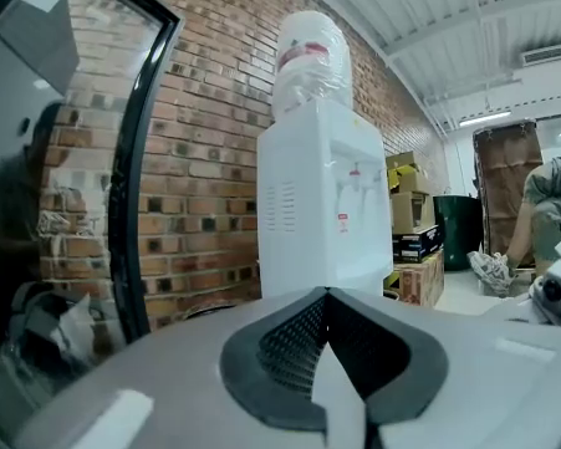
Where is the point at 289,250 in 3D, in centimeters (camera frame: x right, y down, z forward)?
(1.9, 6.1, 44.0)

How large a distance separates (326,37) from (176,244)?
800 mm

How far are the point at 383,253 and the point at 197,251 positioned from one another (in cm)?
57.5

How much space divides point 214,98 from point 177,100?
0.137 meters

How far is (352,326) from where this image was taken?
0.265 ft

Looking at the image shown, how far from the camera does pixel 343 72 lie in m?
0.431

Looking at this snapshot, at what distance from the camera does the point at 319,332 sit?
0.096m

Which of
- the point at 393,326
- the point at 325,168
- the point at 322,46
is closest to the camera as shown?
the point at 393,326

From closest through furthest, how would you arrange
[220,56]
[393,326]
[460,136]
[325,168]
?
[393,326] < [325,168] < [220,56] < [460,136]

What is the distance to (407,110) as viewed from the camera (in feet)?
5.961

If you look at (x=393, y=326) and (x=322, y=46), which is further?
(x=322, y=46)

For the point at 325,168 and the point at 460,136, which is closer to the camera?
the point at 325,168

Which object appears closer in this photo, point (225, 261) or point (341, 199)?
point (341, 199)

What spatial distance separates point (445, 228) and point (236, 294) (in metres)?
1.595

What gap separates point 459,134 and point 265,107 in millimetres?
4587

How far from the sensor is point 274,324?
0.072 metres

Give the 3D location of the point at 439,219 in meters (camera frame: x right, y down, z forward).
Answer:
(1.283, 0.001, 1.193)

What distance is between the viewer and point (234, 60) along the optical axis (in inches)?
24.90

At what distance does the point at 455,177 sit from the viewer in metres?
2.841

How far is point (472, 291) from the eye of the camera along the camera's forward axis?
0.848 m

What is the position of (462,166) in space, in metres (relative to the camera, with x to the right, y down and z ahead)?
(3.851, -1.157, 2.713)

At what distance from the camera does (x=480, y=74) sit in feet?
4.476

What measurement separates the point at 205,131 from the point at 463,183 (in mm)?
4653
